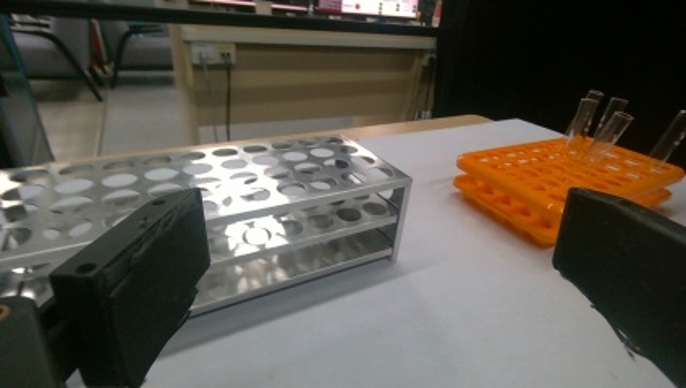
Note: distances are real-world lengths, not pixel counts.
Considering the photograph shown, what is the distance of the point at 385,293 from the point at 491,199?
0.17 metres

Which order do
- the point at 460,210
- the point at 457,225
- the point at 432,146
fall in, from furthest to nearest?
the point at 432,146, the point at 460,210, the point at 457,225

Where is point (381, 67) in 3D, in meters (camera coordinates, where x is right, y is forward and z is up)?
(0.201, 1.840, 0.667)

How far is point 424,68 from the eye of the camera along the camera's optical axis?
6.277 feet

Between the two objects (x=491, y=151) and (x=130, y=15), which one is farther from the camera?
(x=130, y=15)

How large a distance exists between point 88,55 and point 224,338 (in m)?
3.69

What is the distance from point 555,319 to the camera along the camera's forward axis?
24.5 cm

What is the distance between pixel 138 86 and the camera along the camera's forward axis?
3456 mm

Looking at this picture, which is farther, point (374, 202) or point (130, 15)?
point (130, 15)

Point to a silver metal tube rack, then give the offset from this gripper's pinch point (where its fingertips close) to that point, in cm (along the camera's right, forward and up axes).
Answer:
[233,207], offset (-7.2, 8.8, -0.6)

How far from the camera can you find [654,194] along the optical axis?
1.260 ft

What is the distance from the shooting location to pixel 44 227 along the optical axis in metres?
0.17

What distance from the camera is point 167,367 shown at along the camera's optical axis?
186mm

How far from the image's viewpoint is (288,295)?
0.790ft

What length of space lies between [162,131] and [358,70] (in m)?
1.44

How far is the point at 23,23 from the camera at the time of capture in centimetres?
244.7

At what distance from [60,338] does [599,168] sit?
17.97 inches

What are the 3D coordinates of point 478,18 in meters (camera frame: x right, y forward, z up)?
(0.559, 1.440, 0.725)
